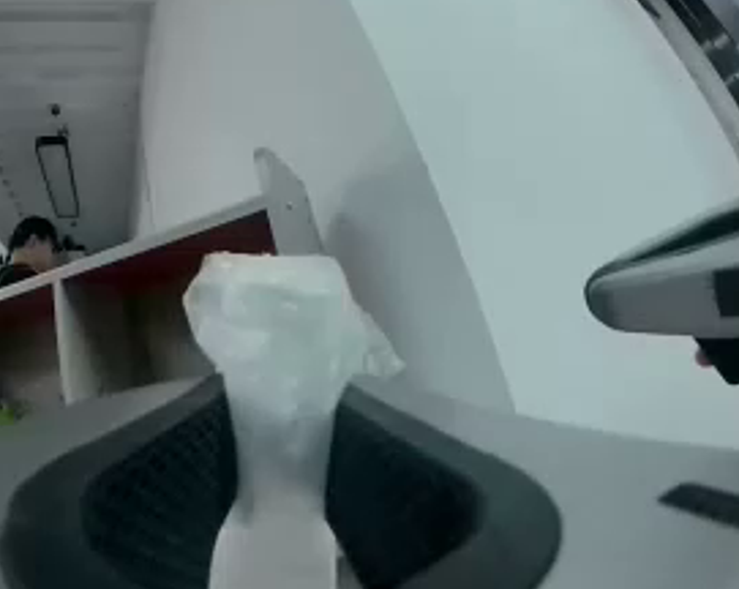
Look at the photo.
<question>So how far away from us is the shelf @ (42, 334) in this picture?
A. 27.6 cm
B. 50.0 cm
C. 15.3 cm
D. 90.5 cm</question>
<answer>B</answer>
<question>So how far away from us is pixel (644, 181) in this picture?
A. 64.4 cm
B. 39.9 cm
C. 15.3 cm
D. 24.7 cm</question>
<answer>A</answer>
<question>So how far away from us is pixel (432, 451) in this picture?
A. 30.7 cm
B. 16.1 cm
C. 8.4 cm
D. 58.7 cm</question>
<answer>C</answer>
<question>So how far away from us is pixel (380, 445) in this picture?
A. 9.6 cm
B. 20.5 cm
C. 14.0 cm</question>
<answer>A</answer>
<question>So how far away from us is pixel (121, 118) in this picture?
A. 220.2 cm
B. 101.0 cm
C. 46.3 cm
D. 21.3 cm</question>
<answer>A</answer>
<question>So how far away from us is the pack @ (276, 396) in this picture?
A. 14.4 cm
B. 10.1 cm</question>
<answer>B</answer>
